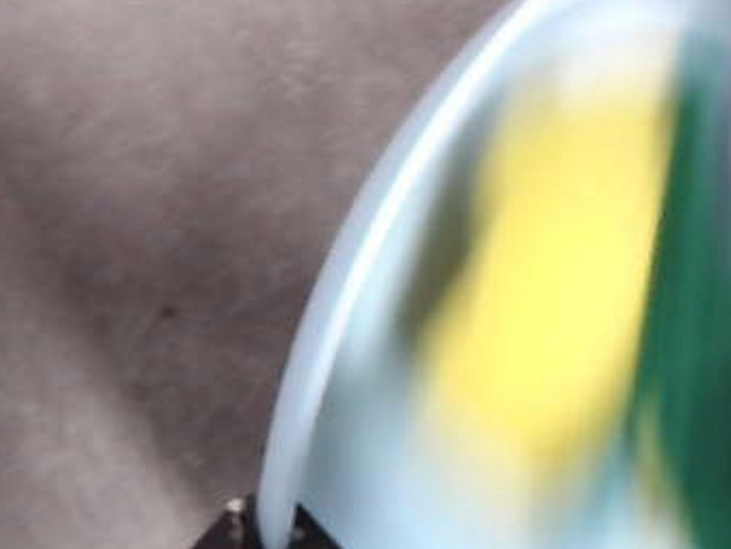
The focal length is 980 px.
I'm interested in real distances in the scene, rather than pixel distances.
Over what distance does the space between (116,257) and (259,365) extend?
5.4 cm

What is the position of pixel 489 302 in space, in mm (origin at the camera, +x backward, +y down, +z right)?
(-162, 5, 20)

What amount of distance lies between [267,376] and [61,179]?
8.7cm

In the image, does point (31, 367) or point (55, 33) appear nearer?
point (31, 367)

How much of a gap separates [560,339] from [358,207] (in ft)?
0.167

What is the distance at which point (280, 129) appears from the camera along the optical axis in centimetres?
31.2

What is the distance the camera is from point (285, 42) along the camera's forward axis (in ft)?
1.052

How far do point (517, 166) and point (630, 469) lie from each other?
57mm

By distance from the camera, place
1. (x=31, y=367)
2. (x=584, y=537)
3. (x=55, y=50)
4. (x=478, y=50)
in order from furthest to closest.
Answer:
1. (x=55, y=50)
2. (x=31, y=367)
3. (x=584, y=537)
4. (x=478, y=50)

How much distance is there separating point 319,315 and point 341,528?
36 mm

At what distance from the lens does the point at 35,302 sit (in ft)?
0.927

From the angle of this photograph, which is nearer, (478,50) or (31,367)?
(478,50)

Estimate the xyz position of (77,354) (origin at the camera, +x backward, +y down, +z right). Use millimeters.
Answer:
(-281, 23, -84)

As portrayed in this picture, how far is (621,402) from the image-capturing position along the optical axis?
175 millimetres

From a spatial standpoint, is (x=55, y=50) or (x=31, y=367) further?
(x=55, y=50)

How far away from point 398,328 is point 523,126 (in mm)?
38

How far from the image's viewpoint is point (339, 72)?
1.054 feet

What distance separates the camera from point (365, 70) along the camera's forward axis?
32.4cm

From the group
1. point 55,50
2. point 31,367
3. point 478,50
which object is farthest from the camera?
point 55,50

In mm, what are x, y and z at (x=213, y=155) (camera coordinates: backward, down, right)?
(-305, -37, -47)

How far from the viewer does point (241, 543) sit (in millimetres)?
113

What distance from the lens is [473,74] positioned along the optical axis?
14.8 cm

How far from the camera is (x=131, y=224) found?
294 millimetres
